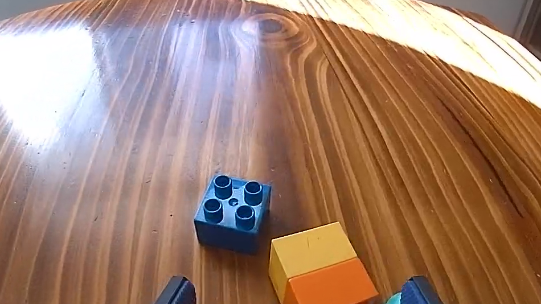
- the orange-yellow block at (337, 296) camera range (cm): 12.8
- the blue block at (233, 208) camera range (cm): 16.5
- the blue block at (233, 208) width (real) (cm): 3.1
